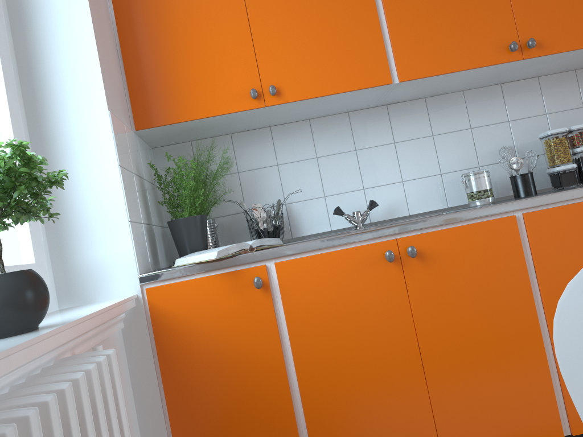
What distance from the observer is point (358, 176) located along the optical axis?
92.8 inches

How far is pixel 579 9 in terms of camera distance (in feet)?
6.78

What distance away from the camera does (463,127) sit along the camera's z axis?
7.84ft

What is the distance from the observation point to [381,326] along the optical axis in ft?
5.41

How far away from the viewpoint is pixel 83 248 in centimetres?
163

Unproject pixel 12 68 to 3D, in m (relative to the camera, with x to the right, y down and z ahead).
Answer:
(-0.81, -0.45, 1.56)

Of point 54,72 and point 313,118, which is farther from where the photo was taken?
point 313,118

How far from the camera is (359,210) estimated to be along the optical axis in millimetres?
2347

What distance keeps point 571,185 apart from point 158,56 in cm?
182

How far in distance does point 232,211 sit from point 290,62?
721mm

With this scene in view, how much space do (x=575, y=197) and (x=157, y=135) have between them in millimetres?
1584

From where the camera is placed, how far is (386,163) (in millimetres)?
2365

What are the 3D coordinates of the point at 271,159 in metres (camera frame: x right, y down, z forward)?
(-0.02, -0.25, 2.35)

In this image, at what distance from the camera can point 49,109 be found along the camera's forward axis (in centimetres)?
165

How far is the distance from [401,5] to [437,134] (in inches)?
24.9

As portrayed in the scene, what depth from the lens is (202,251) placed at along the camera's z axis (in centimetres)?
172

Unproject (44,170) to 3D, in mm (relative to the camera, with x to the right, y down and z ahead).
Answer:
(-755, -136, 1640)

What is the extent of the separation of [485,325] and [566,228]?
43 cm

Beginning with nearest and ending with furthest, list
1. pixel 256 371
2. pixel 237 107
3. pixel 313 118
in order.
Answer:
pixel 256 371 < pixel 237 107 < pixel 313 118

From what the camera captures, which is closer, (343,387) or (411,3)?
(343,387)

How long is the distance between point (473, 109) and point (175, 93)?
1396 mm

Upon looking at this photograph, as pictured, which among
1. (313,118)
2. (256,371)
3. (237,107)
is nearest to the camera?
(256,371)
